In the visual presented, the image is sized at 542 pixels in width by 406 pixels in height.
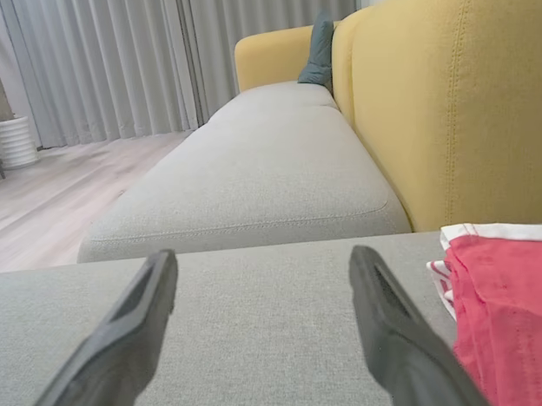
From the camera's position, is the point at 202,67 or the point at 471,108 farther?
the point at 202,67

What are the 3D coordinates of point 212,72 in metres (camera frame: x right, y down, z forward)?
(-0.513, -1.136, 3.780)

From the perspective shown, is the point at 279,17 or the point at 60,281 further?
the point at 279,17

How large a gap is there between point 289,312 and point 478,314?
16.1cm

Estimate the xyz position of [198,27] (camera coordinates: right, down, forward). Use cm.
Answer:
(-61.4, -148.1, 367.2)

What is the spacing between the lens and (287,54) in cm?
278.0

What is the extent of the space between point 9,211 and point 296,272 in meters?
2.25

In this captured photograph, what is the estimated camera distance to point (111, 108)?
3.91 metres

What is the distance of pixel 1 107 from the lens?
129.14 inches

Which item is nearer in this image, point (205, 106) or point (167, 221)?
point (167, 221)

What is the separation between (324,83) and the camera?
7.903 feet

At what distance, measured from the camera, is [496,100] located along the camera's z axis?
527 millimetres

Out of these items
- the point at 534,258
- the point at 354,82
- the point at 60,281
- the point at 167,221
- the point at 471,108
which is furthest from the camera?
the point at 354,82

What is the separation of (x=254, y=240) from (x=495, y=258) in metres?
0.45

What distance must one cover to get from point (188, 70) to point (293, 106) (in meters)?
2.33

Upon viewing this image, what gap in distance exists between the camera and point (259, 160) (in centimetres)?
88.7

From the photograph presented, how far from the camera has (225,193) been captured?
0.74 meters

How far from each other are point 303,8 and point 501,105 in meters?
3.40

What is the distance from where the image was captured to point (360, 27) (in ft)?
4.56

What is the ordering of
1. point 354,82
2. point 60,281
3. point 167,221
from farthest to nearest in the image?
point 354,82, point 167,221, point 60,281

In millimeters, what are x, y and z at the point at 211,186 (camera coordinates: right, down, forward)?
(-108, -29, 776)

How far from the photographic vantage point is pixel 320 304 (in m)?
0.34

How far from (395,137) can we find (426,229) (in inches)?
8.33
